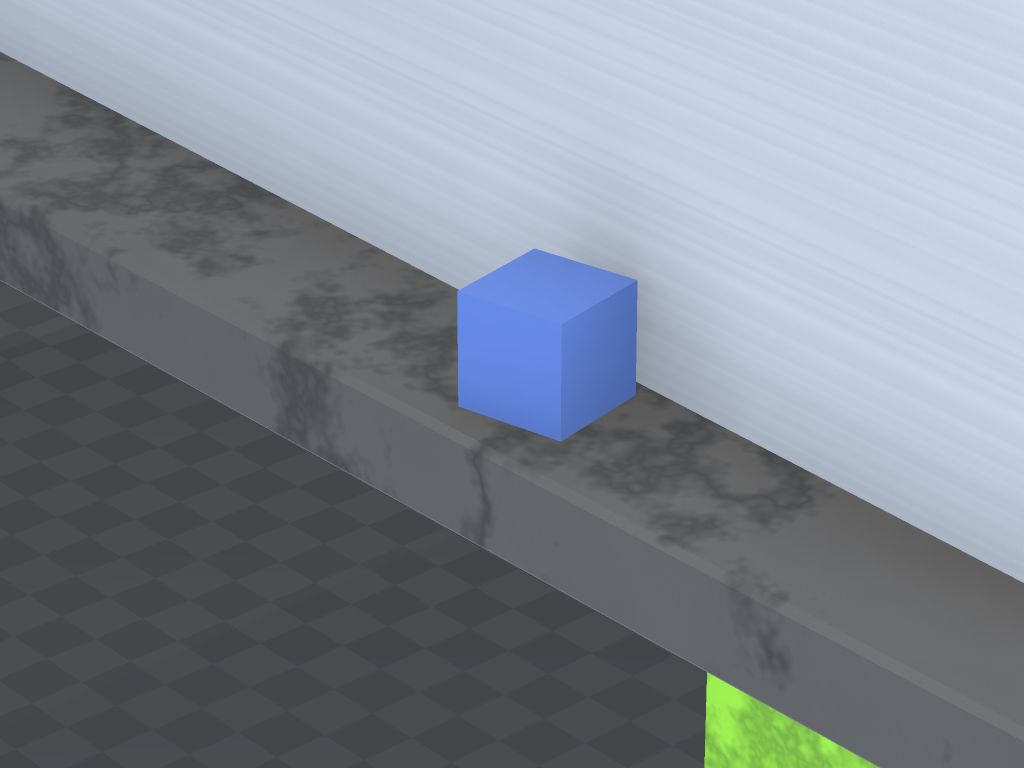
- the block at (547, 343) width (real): 4.6 centimeters
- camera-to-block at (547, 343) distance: 85.7 centimeters
